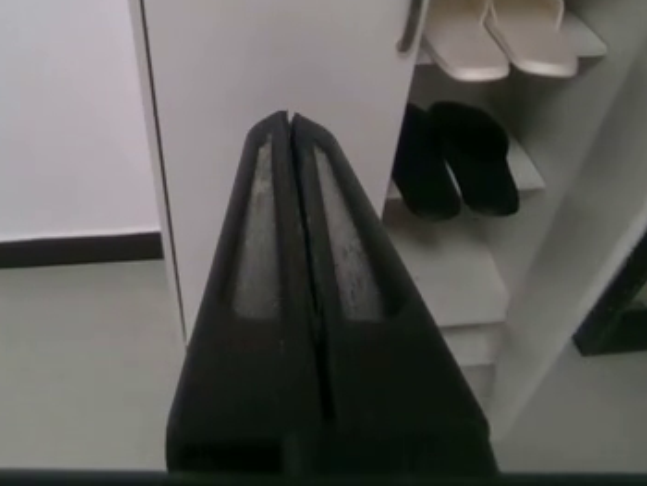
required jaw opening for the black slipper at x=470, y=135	82 mm
